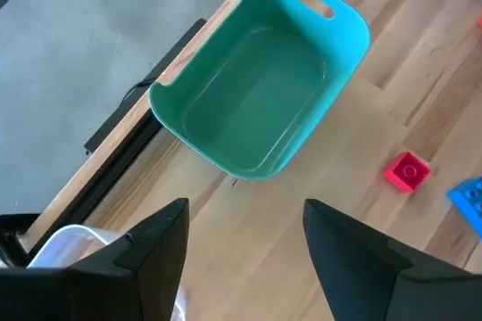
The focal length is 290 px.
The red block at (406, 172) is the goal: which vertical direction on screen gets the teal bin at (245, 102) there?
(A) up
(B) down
B
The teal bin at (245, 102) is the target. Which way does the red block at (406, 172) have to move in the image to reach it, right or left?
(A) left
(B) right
A
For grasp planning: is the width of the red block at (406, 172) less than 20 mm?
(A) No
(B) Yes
A
